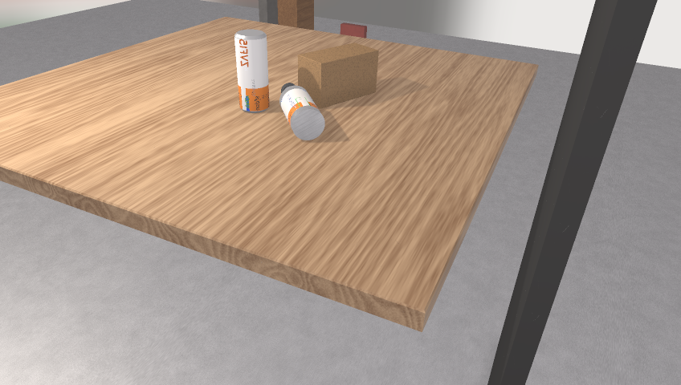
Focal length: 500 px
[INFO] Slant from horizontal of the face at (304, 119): 90°
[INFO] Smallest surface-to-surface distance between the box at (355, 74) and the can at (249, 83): 7 centimeters
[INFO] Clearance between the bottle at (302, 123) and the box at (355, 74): 2 centimeters
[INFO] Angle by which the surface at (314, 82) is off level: 90°
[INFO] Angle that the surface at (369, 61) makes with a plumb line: 0°
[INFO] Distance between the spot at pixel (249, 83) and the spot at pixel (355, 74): 20 centimeters
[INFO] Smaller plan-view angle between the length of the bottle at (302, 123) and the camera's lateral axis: 74°
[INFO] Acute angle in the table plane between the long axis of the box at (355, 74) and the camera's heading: 47°
